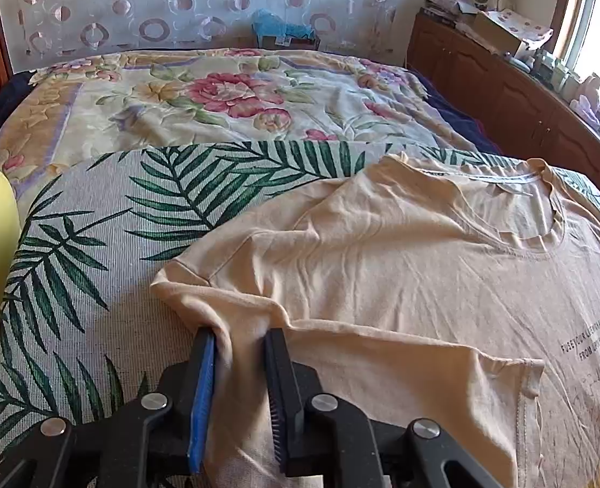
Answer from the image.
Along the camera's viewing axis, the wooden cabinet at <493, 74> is 1.278 m out.
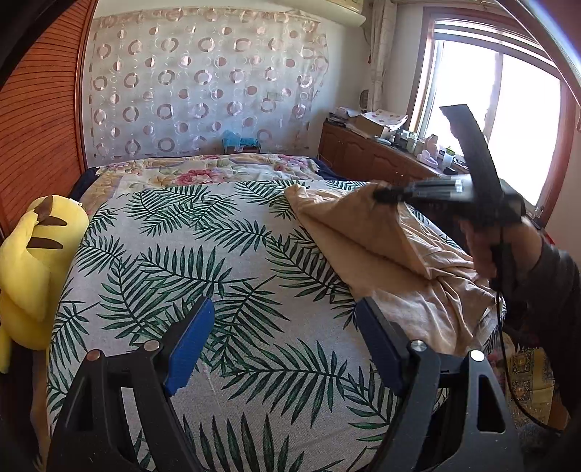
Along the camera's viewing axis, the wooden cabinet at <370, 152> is 1.597 m out.
